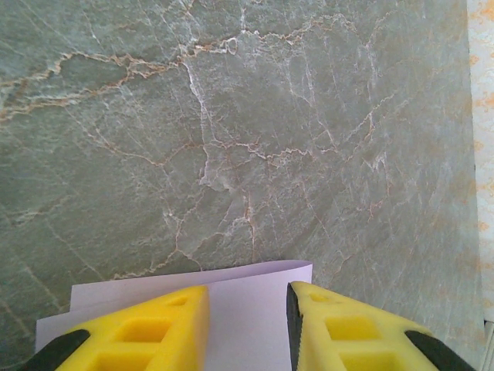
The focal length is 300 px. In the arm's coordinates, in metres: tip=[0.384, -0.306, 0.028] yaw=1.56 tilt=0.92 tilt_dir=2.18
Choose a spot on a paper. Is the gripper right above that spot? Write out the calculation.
Paper: pixel (248, 295)
Going straight down, the gripper lands at: (215, 288)
Offset right in the picture ~ 0.016 m
Offset up in the picture ~ -0.007 m
Picture right, in the arm's axes = (cos(yaw), sin(yaw)) = (cos(1.56), sin(1.56)) = (0.011, 1.000)
Picture up, in the arm's axes = (-sin(yaw), cos(yaw)) = (-1.000, 0.011)
Move = offset right * picture right + offset up * picture up = 0.016 * (0.011, 1.000) + (-0.007) * (-1.000, 0.011) = (0.007, 0.016) m
New position = tip + move = (0.384, -0.306) + (0.007, 0.016) = (0.391, -0.290) m
Length of the move = sqrt(0.007**2 + 0.016**2) = 0.017 m
Lined up (within 0.02 m)? 0.017 < 0.02, so yes
